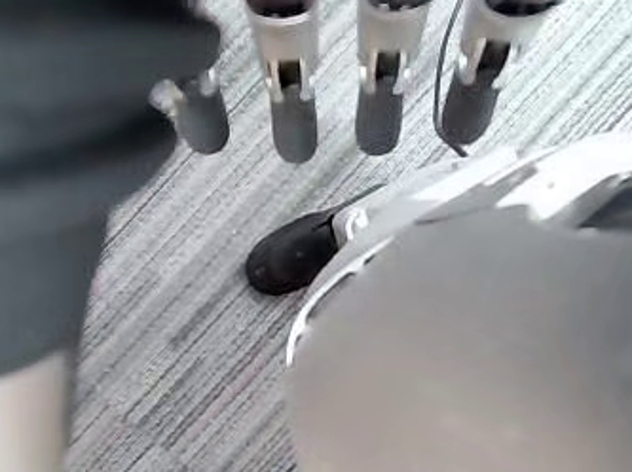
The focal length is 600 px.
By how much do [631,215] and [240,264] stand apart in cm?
47.6

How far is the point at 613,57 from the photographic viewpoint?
0.67 m

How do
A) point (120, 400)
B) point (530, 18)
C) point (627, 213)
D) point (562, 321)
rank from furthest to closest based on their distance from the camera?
point (120, 400) > point (627, 213) > point (530, 18) > point (562, 321)

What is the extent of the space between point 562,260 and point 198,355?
0.53m

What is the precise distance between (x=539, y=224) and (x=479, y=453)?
8.7 centimetres

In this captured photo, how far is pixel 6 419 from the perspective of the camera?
0.195ft

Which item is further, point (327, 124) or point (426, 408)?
point (327, 124)

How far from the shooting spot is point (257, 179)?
622mm

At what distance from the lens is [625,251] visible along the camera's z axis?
0.11 m

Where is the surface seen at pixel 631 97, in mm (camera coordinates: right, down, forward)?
(329, -141, 687)

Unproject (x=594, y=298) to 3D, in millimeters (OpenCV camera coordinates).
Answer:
(46, 11, 104)

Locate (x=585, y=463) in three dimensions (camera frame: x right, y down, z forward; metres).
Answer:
(0.037, 0.032, 0.084)

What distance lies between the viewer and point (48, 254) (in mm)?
56

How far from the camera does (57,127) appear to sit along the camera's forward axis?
0.168 feet

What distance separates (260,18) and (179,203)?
485 mm

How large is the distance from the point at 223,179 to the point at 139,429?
0.900ft

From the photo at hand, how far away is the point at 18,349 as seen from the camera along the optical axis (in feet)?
0.19

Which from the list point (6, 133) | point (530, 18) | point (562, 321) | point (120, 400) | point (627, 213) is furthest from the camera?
point (120, 400)

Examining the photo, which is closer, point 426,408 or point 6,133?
point 6,133

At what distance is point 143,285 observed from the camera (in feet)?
1.97

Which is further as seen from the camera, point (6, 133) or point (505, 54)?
point (505, 54)

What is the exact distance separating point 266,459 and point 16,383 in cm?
60.3

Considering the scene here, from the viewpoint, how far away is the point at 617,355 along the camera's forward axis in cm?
9.2
